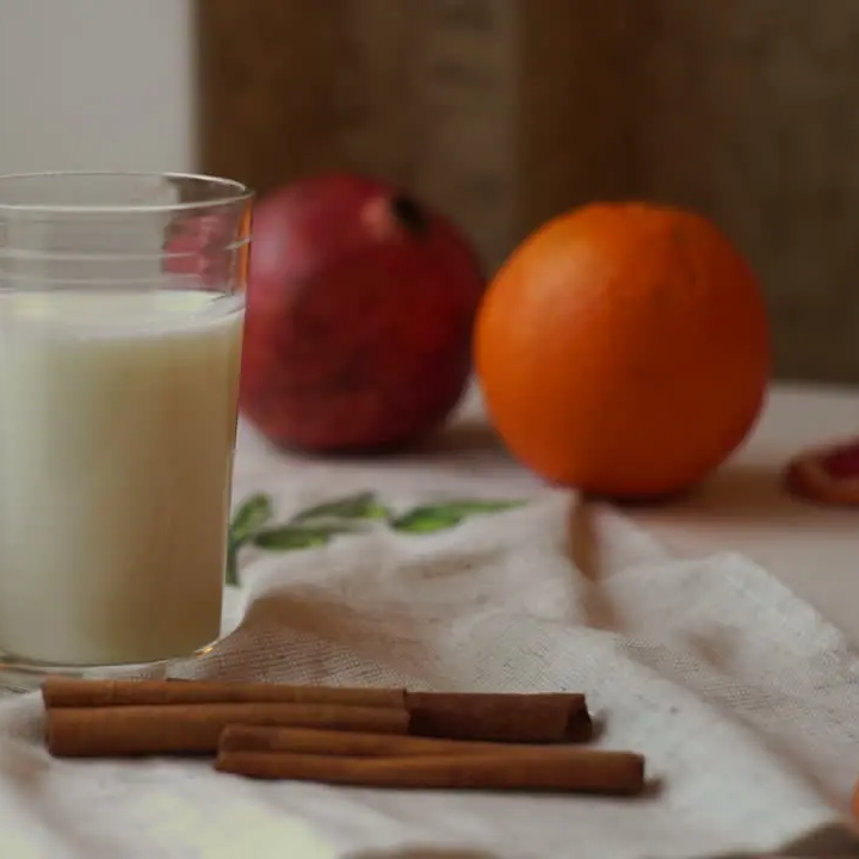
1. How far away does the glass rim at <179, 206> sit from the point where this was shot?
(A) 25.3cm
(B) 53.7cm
B
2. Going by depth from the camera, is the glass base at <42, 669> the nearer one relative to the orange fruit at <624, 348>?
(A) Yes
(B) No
A
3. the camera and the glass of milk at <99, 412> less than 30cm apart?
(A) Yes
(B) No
B
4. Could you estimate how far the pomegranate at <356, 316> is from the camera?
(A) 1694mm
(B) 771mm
B
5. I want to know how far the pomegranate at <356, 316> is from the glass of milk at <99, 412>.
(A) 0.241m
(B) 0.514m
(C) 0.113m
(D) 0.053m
A
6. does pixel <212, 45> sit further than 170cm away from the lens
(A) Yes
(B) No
B
